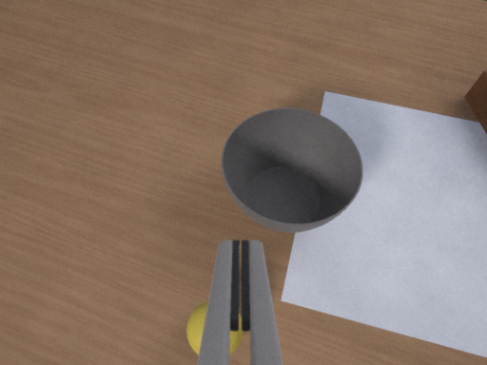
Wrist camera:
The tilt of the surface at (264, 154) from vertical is 26°.
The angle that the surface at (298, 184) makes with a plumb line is 90°.
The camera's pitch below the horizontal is 59°.
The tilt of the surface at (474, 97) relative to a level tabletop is 90°.
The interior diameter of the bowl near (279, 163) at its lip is 4.3 in.
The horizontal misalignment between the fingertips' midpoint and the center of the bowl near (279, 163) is 4.8 in.
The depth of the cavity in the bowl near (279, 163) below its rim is 2.3 in.
